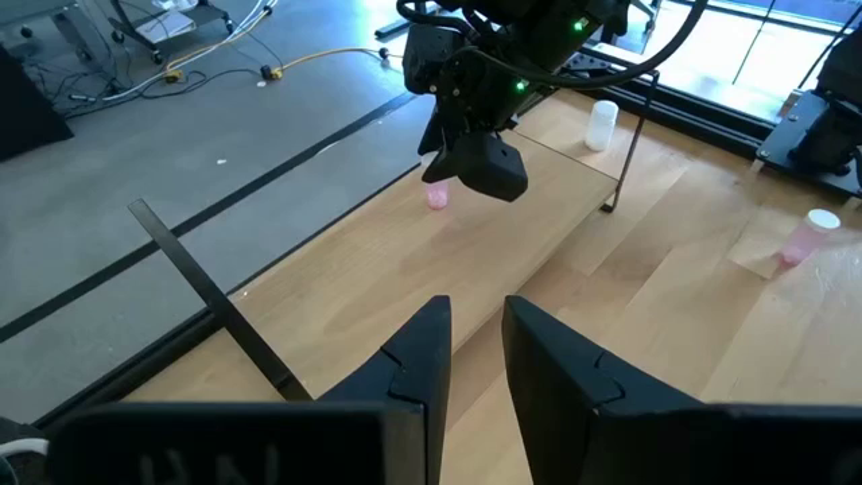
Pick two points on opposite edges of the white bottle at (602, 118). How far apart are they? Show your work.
Physical size ≈ 6.6 cm
Endpoints: (595, 149), (607, 101)
Size in the image = √((607 − 595)² + (149 − 101)²) = 49 px
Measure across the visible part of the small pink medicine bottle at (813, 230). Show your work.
Physical size ≈ 6.7 cm
Endpoints: (782, 261), (831, 213)
Size in the image = √((831 − 782)² + (261 − 213)²) = 69 px
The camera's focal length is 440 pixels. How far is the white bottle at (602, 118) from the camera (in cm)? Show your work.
Distance = focal length × physical size / size in the image = 440 × 6.6 / 49 = 59.3 cm
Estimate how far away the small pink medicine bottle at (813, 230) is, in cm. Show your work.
Distance = focal length × physical size / size in the image = 440 × 6.7 / 69 = 42.7 cm
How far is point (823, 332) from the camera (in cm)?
41.7
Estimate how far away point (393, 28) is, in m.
2.957
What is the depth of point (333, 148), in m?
2.151
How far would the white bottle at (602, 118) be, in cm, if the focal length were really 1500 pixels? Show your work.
Distance = focal length × physical size / size in the image = 1500 × 6.6 / 49 = 202.0 cm
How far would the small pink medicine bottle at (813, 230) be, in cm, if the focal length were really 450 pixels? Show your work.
Distance = focal length × physical size / size in the image = 450 × 6.7 / 69 = 43.7 cm
